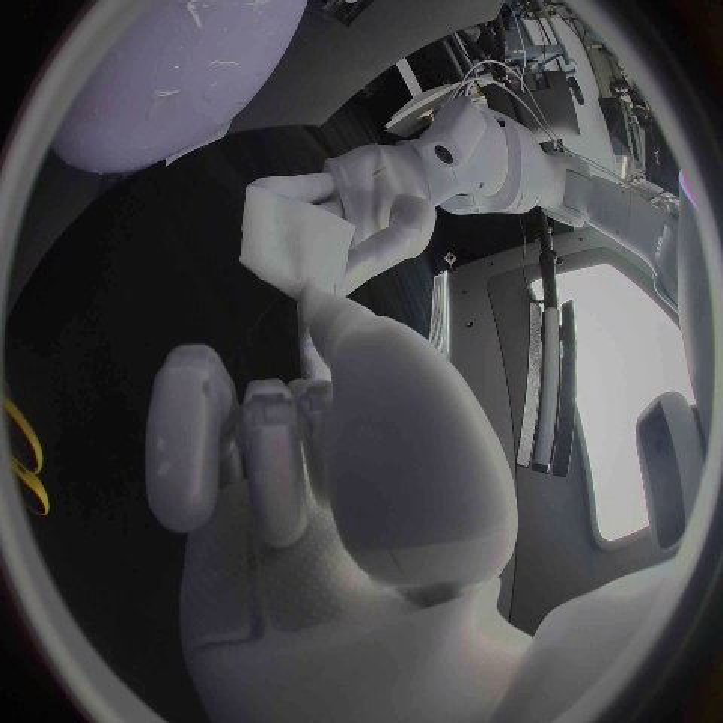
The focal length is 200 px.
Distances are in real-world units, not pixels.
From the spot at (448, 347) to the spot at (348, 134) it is 1.93 m.
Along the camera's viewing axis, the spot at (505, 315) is 1.79 m out.
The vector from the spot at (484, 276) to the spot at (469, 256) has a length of 0.47 m.
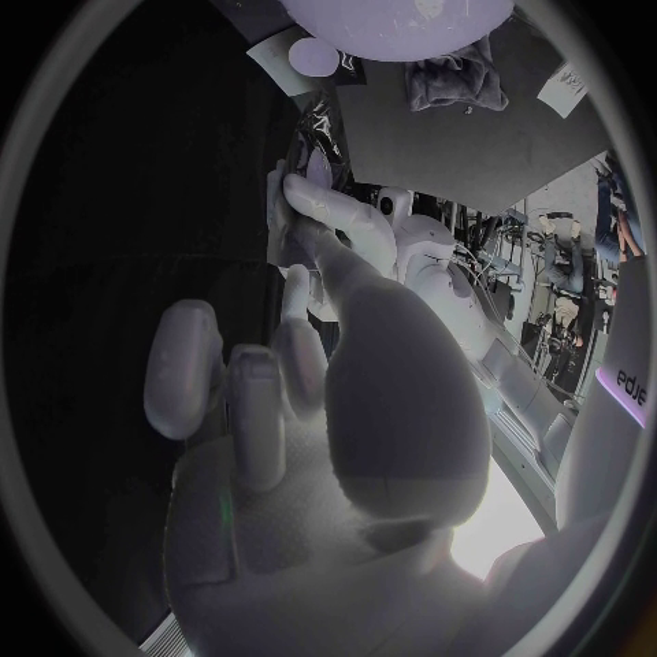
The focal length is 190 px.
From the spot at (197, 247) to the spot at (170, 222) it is 0.11 m.
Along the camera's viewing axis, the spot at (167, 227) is 0.37 m out.
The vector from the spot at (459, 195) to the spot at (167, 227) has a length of 0.88 m.
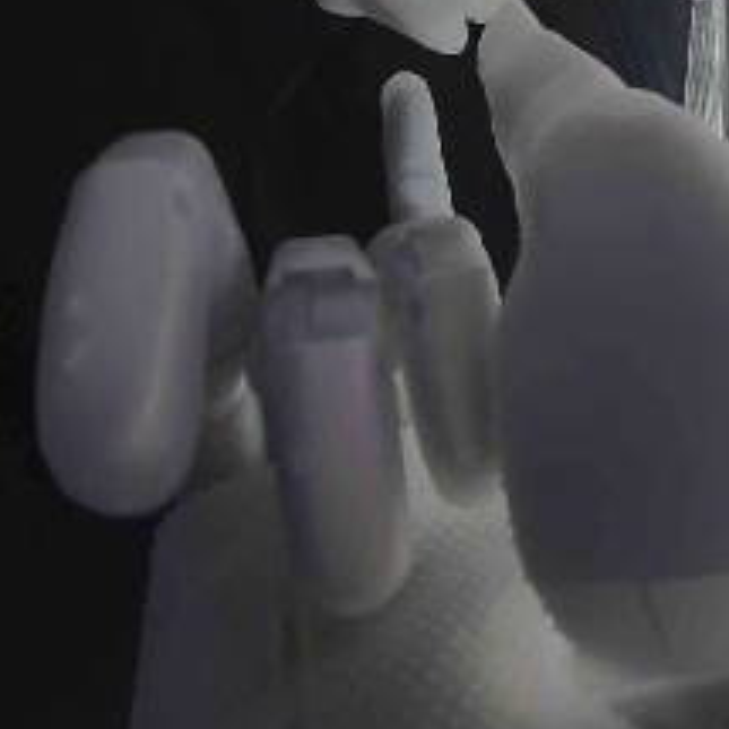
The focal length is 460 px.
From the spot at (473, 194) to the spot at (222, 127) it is 0.49 m.
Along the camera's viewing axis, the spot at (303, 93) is 0.63 m out.
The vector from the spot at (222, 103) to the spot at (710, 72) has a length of 2.45 m.
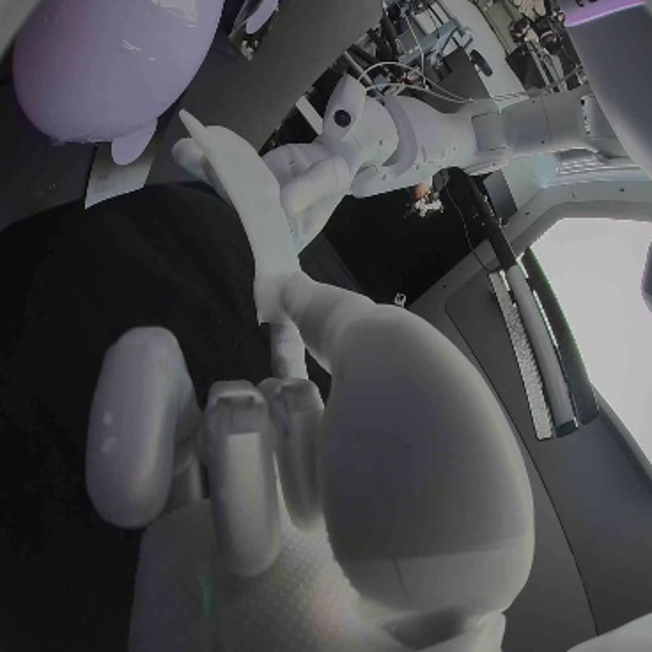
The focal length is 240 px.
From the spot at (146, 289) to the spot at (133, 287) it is 0.04 m.
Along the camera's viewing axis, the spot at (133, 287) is 0.58 m out.
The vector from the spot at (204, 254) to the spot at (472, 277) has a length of 2.73 m.
